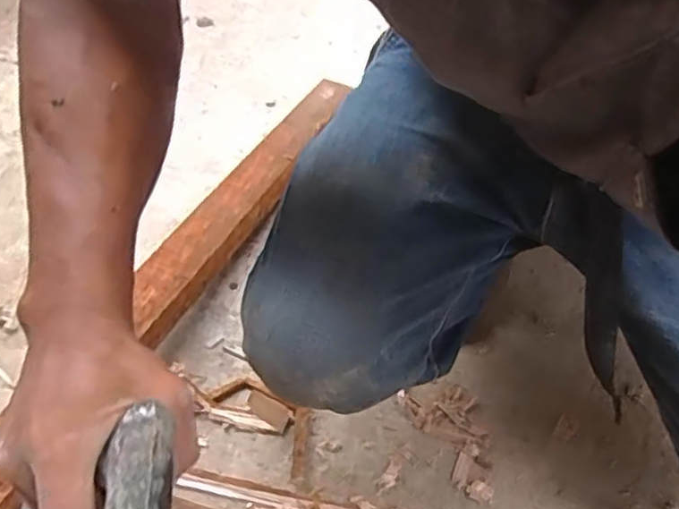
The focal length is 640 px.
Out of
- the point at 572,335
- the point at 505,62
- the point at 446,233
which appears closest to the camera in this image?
the point at 505,62

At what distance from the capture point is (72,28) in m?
0.382

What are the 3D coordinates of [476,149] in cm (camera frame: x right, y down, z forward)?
(9.5, -6.9, 42.8)

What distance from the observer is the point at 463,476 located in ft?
1.819

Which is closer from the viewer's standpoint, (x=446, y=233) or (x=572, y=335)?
(x=446, y=233)

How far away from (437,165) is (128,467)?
10.04 inches

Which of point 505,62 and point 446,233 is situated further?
point 446,233

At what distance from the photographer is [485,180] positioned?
17.09 inches

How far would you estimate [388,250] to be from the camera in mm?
403

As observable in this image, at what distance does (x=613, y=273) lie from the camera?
16.09 inches

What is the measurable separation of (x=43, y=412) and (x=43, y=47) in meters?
0.196

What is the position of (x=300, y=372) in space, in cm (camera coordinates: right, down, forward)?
(-1.9, 7.1, 38.4)

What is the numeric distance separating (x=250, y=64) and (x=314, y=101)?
245 millimetres

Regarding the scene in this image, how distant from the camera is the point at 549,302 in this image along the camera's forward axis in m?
0.684

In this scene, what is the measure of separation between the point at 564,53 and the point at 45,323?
0.936 ft

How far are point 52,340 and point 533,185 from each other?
0.996ft

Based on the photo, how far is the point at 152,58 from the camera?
0.405 metres

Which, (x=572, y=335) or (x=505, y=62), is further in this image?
(x=572, y=335)

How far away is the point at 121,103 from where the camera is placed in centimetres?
38.4

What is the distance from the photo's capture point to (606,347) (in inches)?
15.86

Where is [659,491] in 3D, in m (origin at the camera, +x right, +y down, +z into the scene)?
(0.285, 0.210, 0.511)

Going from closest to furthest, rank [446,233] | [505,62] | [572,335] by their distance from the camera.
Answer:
[505,62] < [446,233] < [572,335]

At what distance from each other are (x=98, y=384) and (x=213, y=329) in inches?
15.63
